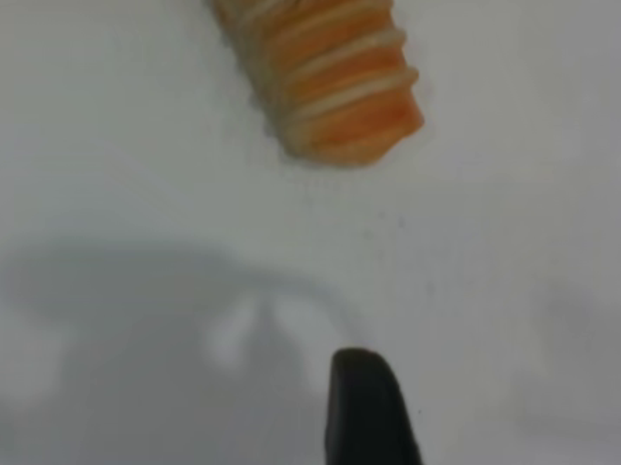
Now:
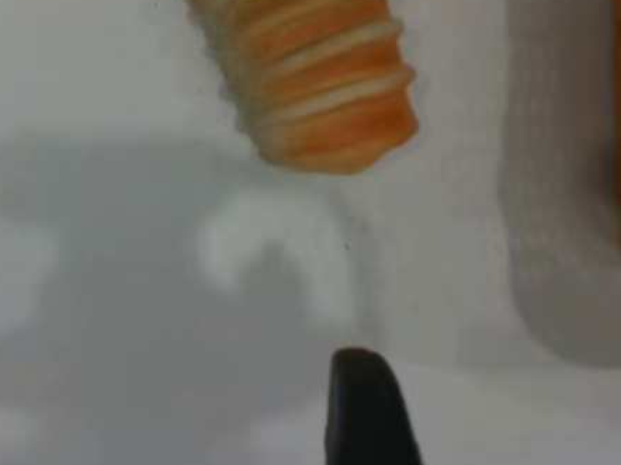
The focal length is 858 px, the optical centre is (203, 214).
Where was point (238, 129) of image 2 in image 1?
[265, 134]
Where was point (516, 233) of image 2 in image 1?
[519, 218]
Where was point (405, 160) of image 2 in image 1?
[415, 157]
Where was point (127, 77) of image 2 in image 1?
[168, 93]
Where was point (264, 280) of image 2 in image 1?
[295, 264]
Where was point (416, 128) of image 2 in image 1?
[421, 122]
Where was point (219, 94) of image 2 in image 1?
[249, 104]
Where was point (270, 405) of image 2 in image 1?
[305, 375]
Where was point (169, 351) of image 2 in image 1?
[213, 329]
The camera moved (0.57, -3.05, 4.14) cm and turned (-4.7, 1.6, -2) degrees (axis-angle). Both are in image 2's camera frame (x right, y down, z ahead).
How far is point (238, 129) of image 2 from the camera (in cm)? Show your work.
In image 1: (265, 134)
Lens distortion: small
Corrected for the turn = (265, 134) rotated by (4.7, -1.6, 2) degrees = (246, 64)
Disparity in y = 64 − 129 = -65 px
Pixels from centre = 64 − 214 = -150 px
Depth = (focal length × move down − pixels from centre × move ahead) ÷ disparity = (858 × (-3.05) − (-150) × 4.14) ÷ (-65) = (-2616.9 − (-621)) ÷ (-65) = -1995.9 ÷ (-65) = 30.7 cm
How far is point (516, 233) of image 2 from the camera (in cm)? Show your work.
In image 1: (519, 218)
Lens distortion: small
Corrected for the turn = (519, 218) rotated by (4.7, -1.6, 2) degrees = (494, 158)
Disparity in y = 158 − 233 = -75 px
Pixels from centre = 158 − 214 = -56 px
Depth = (focal length × move down − pixels from centre × move ahead) ÷ disparity = (858 × (-3.05) − (-56) × 4.14) ÷ (-75) = (-2616.9 − (-231.84)) ÷ (-75) = -2385.06 ÷ (-75) = 31.8 cm
